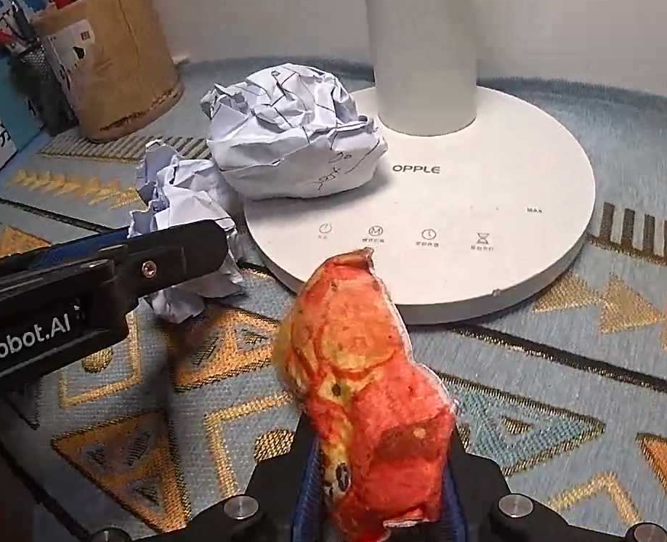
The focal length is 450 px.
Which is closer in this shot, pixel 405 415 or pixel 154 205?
pixel 405 415

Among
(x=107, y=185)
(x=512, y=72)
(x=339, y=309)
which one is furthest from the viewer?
(x=107, y=185)

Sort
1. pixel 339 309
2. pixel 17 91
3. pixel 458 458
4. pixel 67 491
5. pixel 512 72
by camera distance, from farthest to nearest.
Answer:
pixel 17 91 → pixel 512 72 → pixel 67 491 → pixel 339 309 → pixel 458 458

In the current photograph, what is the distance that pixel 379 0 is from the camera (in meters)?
0.162

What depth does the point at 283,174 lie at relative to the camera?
163 millimetres

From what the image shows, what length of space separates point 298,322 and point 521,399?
2.97 inches

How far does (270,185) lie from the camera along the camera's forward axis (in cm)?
16.9

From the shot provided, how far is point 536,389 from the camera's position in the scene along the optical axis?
131 mm

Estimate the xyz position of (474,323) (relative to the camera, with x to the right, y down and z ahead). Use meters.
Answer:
(0.050, 0.018, 0.152)

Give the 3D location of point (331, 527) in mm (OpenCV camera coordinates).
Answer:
(-2, 75, 117)

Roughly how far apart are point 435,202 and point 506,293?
0.162ft

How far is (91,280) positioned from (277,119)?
9.6 centimetres

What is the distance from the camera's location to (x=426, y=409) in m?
0.096

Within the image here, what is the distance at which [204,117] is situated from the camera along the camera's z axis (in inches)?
11.80

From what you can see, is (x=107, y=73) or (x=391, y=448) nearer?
(x=391, y=448)

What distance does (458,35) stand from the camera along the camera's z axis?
0.168 metres

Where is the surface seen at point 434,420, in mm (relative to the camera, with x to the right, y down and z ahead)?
(23, 34, 95)

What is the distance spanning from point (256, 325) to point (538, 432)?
0.110 m

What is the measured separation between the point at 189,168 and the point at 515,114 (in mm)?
158

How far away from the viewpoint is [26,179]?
0.326m

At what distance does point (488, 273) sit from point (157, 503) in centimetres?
13.9

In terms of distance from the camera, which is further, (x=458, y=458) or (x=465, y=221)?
(x=465, y=221)

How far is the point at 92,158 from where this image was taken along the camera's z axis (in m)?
0.308
